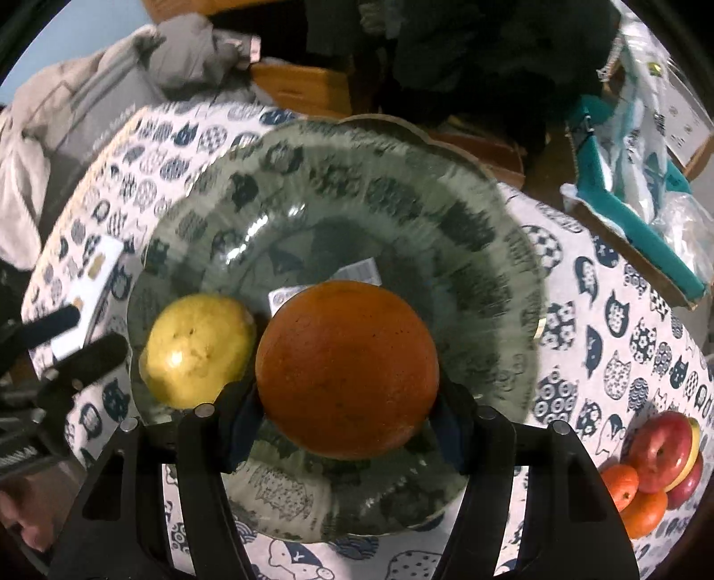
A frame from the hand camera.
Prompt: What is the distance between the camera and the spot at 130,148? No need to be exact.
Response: 26 centimetres

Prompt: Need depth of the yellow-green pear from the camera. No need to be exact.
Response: 12 centimetres

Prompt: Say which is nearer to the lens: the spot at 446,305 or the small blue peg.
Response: No small blue peg in view, so I can't say.

